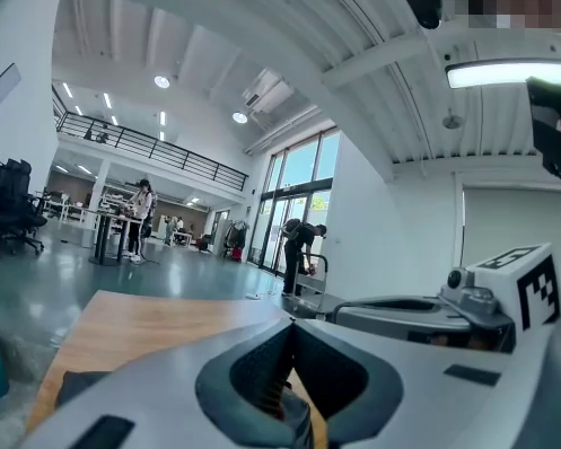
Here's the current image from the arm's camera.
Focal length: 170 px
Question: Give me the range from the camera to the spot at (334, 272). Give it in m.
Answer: The spot at (334, 272) sits about 3.099 meters away.

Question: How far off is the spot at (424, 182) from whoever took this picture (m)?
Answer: The camera is 2.161 meters from the spot at (424, 182).

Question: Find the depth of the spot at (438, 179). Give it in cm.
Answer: 199.6 centimeters or so.

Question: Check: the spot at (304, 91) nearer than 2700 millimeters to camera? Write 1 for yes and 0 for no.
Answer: 1

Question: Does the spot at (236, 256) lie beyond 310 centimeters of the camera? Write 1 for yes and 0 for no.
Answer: 1

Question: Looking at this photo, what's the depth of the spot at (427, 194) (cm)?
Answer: The spot at (427, 194) sits about 210.8 centimeters away.

